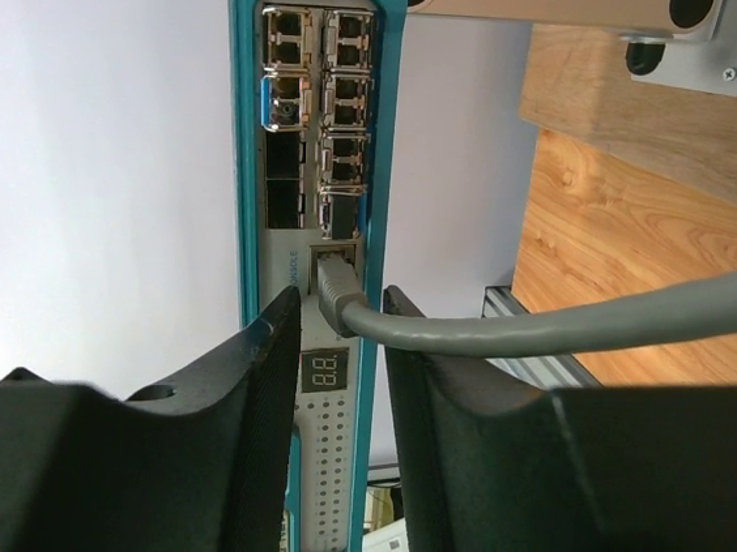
If paint floods the photo upward from the bottom, does the switch stay clear of it longer than the grey plug?
A: no
B: yes
-> B
With y measured upward from the image's bottom edge, is the y of the grey plug greater than the y of the switch?
A: yes
B: no
-> B
